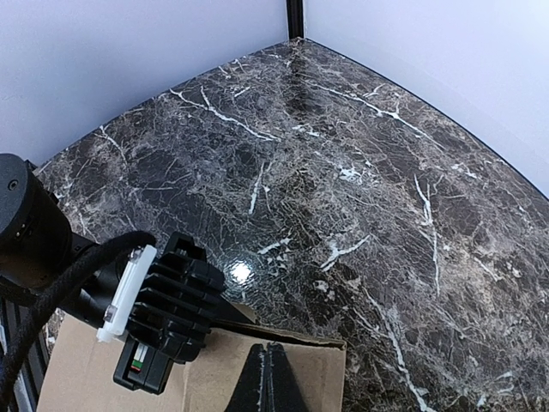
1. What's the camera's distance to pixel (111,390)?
about 23.5 centimeters
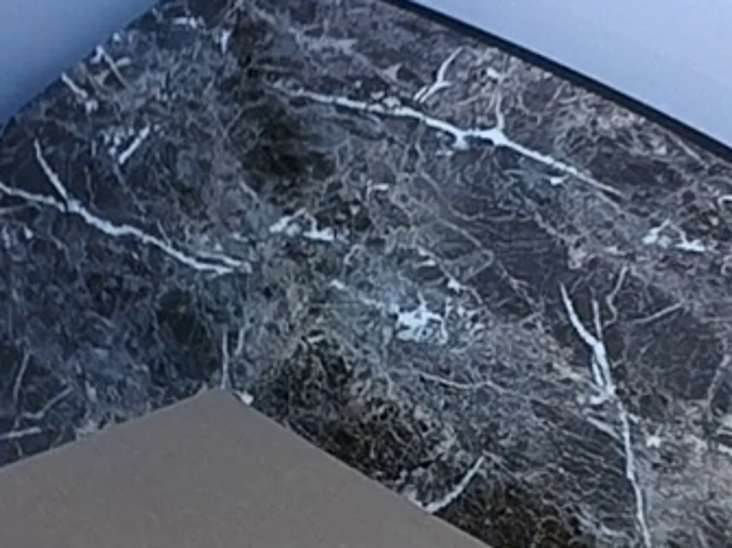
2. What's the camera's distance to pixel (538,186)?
about 50.6 centimeters
